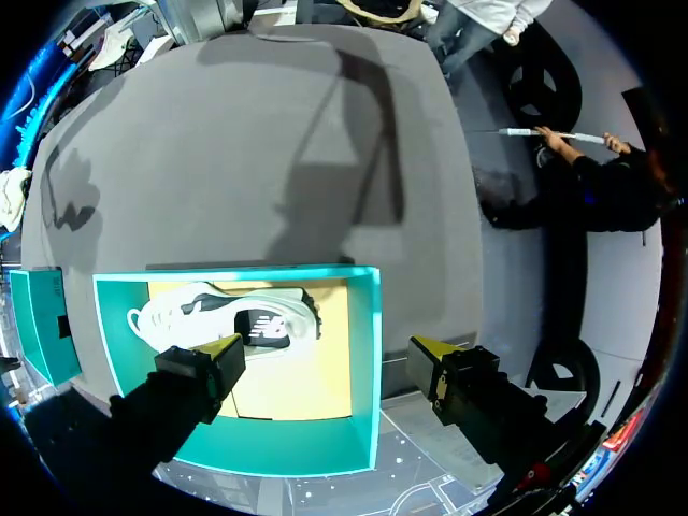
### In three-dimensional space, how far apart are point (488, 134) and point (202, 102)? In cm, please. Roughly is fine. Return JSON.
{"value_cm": 65}

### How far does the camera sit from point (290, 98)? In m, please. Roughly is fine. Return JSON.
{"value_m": 0.35}

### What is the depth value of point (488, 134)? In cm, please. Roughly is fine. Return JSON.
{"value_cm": 41}

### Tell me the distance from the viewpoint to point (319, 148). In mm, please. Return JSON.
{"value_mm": 352}

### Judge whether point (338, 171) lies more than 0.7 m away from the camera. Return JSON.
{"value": false}

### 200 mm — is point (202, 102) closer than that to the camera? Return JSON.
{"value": false}

